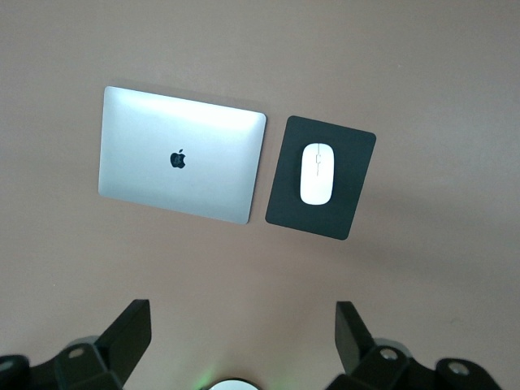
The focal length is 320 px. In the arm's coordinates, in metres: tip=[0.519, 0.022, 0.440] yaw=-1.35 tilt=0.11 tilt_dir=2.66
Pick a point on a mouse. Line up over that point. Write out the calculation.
Mouse: at (317, 182)
Going straight down, the gripper lands at: (274, 190)
Gap right in the image ≈ 0.078 m
Gap up in the image ≈ 0.018 m
Image right, in the arm's axes = (cos(yaw), sin(yaw)) = (cos(-1.35), sin(-1.35)) = (0.219, -0.976)
Image up, in the arm's axes = (-sin(yaw), cos(yaw)) = (0.976, 0.219)
Move = gap right * image right + gap up * image up = 0.078 * (0.219, -0.976) + 0.018 * (0.976, 0.219) = (0.035, -0.072) m
Goal = tip + move = (0.519, 0.022) + (0.035, -0.072) = (0.554, -0.050) m
Distance to move = sqrt(0.035^2 + (-0.072)^2) = 0.080 m
Already lined up (within 0.02 m)? 0.080 >= 0.02, so no
